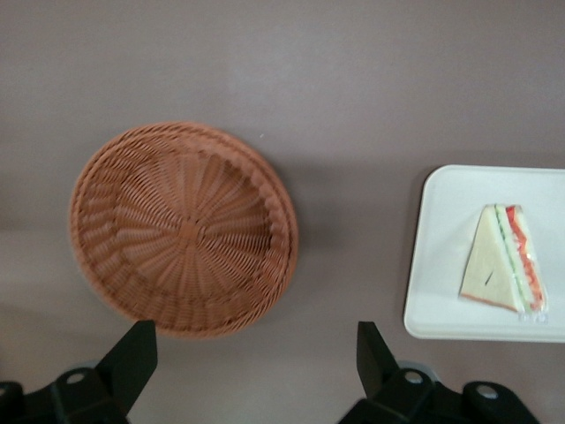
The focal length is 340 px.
* **more distant of the sandwich @ column 503, row 261 / point column 539, row 72:** the sandwich @ column 503, row 261
* **more distant of point column 98, row 64 / the cream tray @ column 450, row 256:** the cream tray @ column 450, row 256
* **point column 448, row 362/point column 73, row 73 closer to camera:** point column 73, row 73
